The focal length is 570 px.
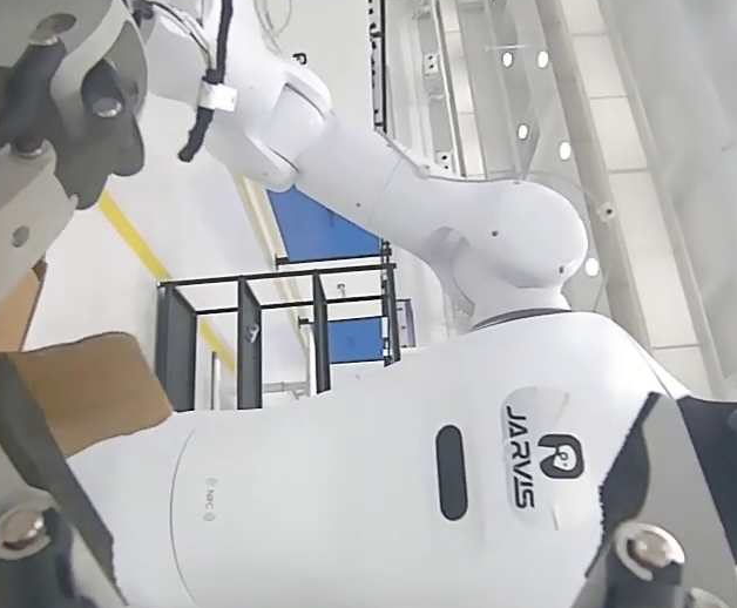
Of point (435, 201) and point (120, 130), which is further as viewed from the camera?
point (435, 201)

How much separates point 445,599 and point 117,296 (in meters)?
2.06

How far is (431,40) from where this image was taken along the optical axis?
229.55 inches

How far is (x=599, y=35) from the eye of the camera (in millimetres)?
5193

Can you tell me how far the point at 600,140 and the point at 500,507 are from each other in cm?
513.9

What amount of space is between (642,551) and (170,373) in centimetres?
258.6

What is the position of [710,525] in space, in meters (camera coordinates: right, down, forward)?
(0.055, 0.035, 0.086)

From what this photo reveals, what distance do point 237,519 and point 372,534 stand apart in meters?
0.13

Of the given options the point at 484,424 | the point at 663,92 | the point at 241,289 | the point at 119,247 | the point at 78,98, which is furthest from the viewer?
the point at 663,92

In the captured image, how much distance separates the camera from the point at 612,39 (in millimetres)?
5180

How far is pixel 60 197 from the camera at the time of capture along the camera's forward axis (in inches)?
6.13

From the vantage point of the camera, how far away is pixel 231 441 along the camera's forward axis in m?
0.52

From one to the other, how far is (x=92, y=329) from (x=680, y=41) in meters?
4.81

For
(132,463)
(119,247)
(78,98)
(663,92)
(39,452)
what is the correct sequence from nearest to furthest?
(39,452), (78,98), (132,463), (119,247), (663,92)

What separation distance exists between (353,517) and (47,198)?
0.35m

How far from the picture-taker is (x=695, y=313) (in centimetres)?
457.2

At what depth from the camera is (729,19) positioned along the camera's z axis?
13.852ft

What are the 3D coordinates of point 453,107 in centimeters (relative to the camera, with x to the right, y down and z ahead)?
(80.9, -186.4, 560.7)

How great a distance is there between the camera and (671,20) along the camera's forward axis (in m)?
4.61

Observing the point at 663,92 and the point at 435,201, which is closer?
the point at 435,201

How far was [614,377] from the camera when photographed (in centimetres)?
43.5

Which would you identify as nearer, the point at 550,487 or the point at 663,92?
the point at 550,487

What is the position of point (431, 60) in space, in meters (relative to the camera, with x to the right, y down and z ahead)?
(0.611, -2.372, 5.781)
